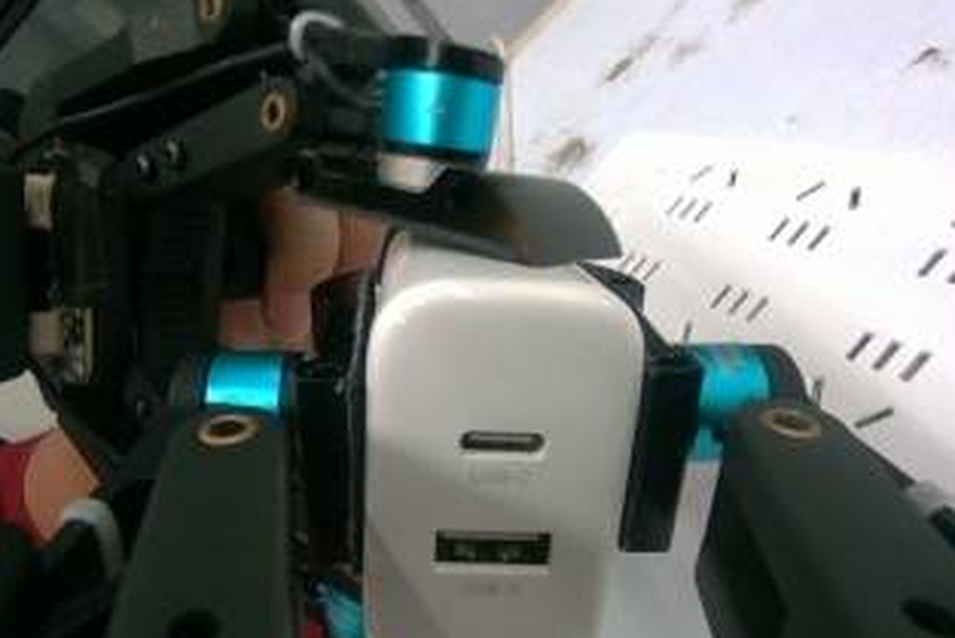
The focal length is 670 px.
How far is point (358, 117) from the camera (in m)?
0.103
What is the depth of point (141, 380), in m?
0.132
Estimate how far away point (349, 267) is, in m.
0.171
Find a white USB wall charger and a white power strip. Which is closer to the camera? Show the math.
White USB wall charger: pixel (501, 480), depth ≈ 8.5 cm
White power strip: pixel (871, 279), depth ≈ 15.9 cm
Depths: 8.5 < 15.9
Answer: white USB wall charger
